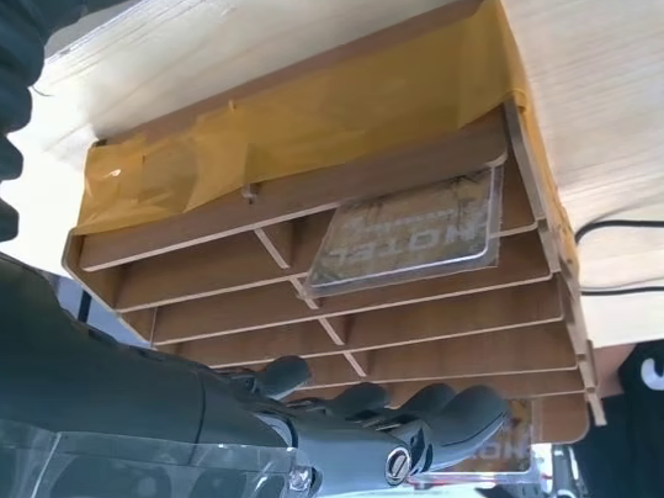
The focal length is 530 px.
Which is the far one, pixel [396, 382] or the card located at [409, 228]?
Pixel [396, 382].
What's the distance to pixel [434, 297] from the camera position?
20.6 centimeters.
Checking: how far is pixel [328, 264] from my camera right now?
16.4 centimeters.
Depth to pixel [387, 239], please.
15.9 centimeters.
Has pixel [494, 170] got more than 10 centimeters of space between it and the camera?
Yes.
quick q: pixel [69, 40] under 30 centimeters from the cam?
Yes.
